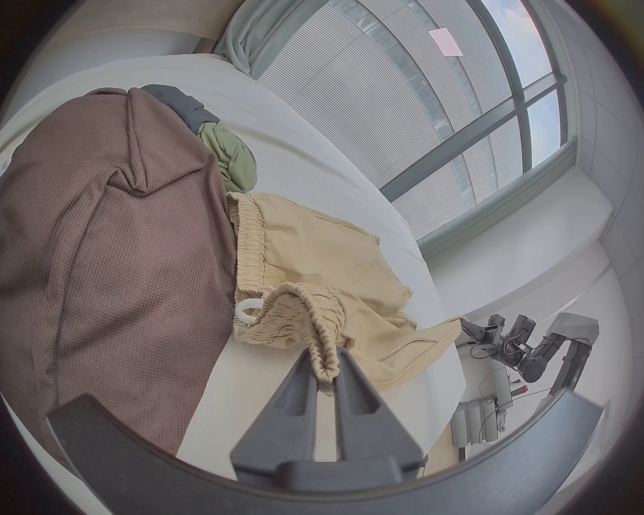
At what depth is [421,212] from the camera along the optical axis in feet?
5.172

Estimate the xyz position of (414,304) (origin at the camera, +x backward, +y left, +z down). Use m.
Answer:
(-0.558, -0.327, 0.165)

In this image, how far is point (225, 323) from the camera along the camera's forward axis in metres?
0.142

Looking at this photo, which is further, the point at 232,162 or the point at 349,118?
the point at 349,118

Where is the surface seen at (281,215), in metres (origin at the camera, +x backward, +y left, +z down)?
(-0.210, 0.051, -0.053)

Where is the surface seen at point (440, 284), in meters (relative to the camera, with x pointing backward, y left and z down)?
(-1.747, -1.361, 0.309)

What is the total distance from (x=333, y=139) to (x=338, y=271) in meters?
1.188

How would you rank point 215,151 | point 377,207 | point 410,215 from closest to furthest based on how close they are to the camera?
point 215,151
point 377,207
point 410,215

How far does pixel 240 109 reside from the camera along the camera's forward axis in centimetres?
34.8

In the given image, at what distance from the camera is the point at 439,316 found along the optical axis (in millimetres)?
794

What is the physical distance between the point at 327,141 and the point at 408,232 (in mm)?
884

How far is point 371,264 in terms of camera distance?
0.386 metres

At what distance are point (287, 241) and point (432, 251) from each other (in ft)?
6.589

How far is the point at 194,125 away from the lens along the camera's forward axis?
164 mm

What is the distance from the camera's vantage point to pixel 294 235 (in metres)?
0.211

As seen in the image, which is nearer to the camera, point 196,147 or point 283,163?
point 196,147

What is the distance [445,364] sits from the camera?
0.560 m

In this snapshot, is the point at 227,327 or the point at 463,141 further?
the point at 463,141

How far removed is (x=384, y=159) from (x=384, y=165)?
0.189ft

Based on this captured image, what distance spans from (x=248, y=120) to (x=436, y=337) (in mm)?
623

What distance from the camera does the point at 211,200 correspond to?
0.168 m

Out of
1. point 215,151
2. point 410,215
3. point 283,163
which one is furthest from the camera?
point 410,215

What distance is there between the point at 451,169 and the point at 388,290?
1.554 m
